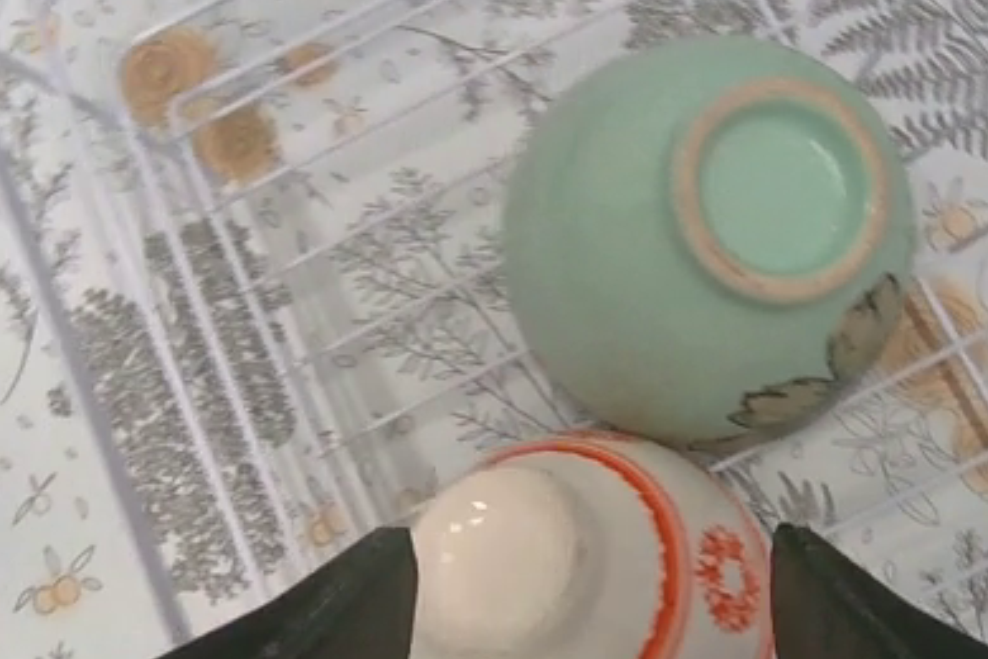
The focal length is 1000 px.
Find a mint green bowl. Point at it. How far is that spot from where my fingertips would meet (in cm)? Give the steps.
Where the fingertips would meet: pixel (589, 550), depth ≈ 14.9 cm
Mint green bowl: pixel (708, 214), depth ≈ 24.2 cm
Forward = object depth - fingertip depth = 24.2 - 14.9 = 9.3 cm
Right of the fingertips ≈ 2.8 cm
Down from the fingertips ≈ -6.9 cm
Straight-line distance = √(forward² + right² + down²) = √(9.3² + 2.8² + (-6.9)²) = 11.9 cm
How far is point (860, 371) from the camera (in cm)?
26.9
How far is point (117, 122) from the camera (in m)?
0.360
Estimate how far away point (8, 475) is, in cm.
34.0
